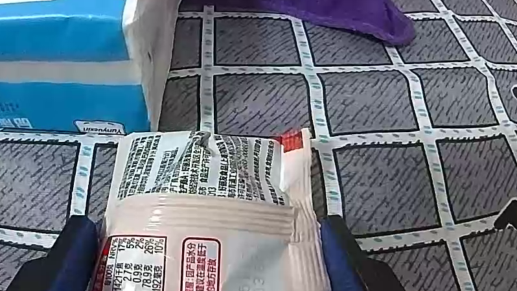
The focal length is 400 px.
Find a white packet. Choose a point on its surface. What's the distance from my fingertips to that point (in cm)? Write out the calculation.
Where the fingertips would meet: pixel (206, 230), depth ≈ 12.9 cm
White packet: pixel (208, 251), depth ≈ 10.3 cm
Ahead = object depth - fingertip depth = 10.3 - 12.9 = -2.6 cm
Right of the fingertips ≈ 0.0 cm
Down from the fingertips ≈ -0.2 cm
Distance = √(ahead² + right² + down²) = √((-2.6)² + 0.0² + (-0.2)²) = 2.6 cm
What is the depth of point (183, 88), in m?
0.16
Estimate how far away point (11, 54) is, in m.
0.12
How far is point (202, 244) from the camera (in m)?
0.10
